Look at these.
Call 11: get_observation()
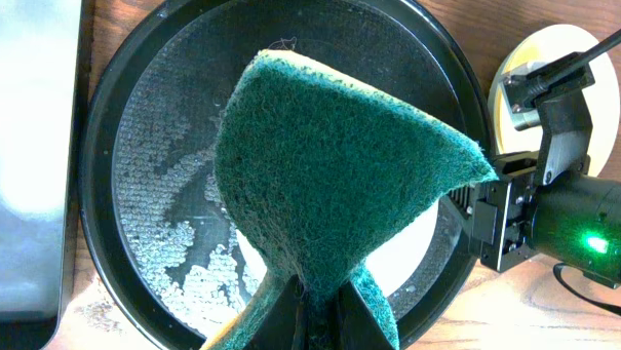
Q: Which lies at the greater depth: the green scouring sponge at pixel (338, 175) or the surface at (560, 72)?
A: The surface at (560, 72)
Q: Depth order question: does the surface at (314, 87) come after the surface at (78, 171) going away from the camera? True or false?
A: False
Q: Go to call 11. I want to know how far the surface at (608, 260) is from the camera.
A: Around 0.169 m
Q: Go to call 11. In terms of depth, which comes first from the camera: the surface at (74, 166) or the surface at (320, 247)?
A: The surface at (320, 247)
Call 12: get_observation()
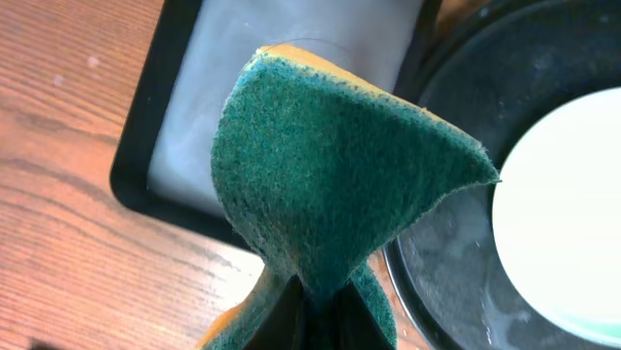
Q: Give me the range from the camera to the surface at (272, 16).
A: Around 0.271 m
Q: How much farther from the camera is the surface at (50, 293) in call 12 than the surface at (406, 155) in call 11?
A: 0.218 m
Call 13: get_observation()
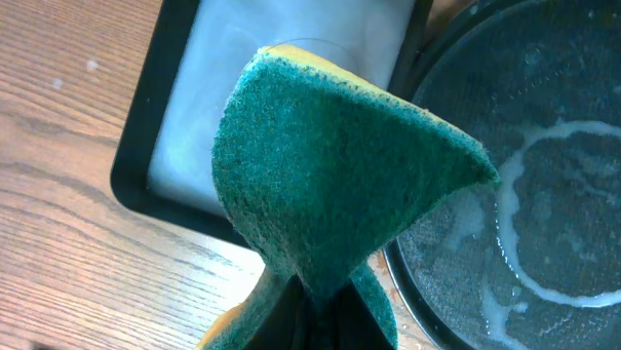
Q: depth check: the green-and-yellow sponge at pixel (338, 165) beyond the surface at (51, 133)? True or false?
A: False
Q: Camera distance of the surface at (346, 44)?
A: Around 0.275 m
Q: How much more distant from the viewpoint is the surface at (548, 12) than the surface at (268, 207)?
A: Around 0.193 m
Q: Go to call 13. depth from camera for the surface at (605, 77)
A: Around 0.270 m
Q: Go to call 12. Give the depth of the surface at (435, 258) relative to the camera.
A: Around 0.276 m
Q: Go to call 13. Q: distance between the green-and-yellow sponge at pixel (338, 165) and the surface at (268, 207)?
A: Around 0.019 m
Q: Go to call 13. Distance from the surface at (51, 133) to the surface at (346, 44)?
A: Around 0.263 m
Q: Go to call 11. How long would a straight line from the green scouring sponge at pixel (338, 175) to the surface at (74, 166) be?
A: Around 0.233 m
